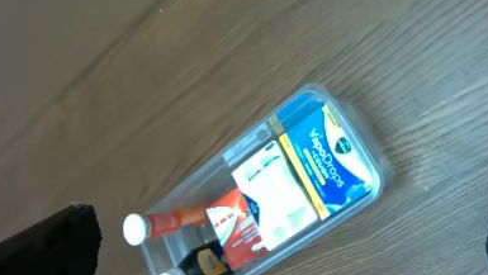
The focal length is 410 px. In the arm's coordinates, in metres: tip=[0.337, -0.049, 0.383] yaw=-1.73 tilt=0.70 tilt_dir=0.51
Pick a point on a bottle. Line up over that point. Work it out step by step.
Bottle: at (143, 226)
Where the gripper would land: (460, 145)
Offset right in the picture ≈ -0.325 m
Offset up in the picture ≈ -0.095 m
Picture right, in the arm's axes = (cos(yaw), sin(yaw)) = (cos(-1.73), sin(-1.73)) = (-0.159, -0.987)
Picture up, in the arm's axes = (-sin(yaw), cos(yaw)) = (0.987, -0.159)
Move = offset right · picture right + offset up · picture up = -0.325 · (-0.159, -0.987) + (-0.095) · (0.987, -0.159) = (-0.042, 0.336) m
Goal = tip + move = (0.337, -0.049) + (-0.042, 0.336) = (0.295, 0.287) m
Distance to move = √((-0.042)² + 0.336²) = 0.339 m
Lined up before the move (within 0.02 m)? 0.339 ≥ 0.02, so no
